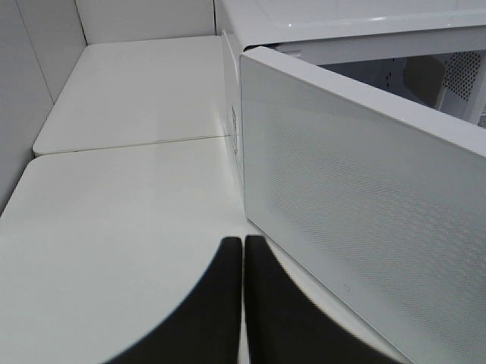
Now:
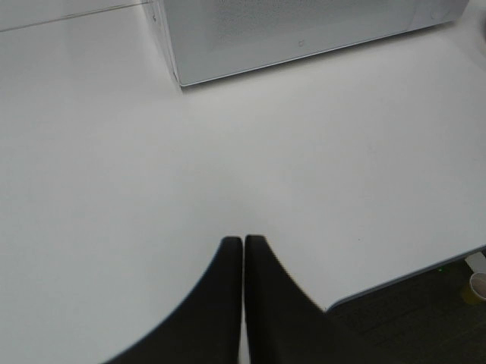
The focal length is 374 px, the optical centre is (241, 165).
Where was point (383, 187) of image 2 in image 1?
out of view
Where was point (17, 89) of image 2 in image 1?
[105, 204]
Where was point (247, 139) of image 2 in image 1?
[315, 286]
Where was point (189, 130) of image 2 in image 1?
hidden
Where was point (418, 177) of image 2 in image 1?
out of view
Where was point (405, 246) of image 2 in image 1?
out of view
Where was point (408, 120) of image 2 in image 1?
out of view
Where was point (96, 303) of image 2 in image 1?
out of view
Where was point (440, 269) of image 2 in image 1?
out of view
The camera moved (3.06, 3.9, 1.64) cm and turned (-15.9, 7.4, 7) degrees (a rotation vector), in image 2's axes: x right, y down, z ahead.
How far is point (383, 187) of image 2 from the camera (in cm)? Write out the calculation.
In image 1: out of view, so can't triangulate
Estimated depth ≈ 41.5 cm
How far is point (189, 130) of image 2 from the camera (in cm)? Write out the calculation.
In image 1: hidden, so can't triangulate
Estimated depth ≈ 47.8 cm
